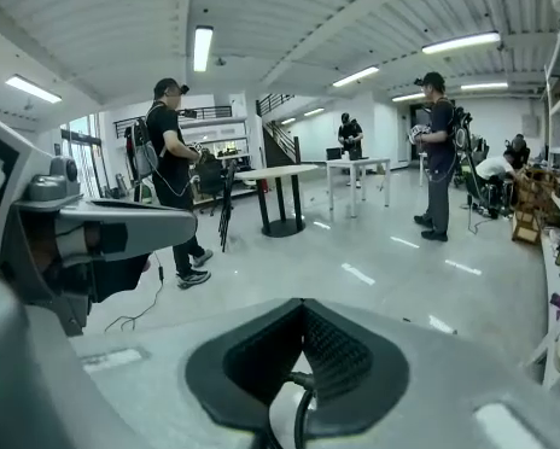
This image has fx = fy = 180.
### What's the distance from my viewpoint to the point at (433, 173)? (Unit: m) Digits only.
1.27

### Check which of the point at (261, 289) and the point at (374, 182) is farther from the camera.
point at (374, 182)

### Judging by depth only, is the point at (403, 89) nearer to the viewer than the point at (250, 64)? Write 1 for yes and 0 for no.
0

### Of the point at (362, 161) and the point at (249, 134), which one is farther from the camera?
point at (249, 134)

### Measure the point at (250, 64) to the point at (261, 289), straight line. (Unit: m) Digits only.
3.99

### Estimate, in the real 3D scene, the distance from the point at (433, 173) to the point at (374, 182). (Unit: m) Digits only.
3.05

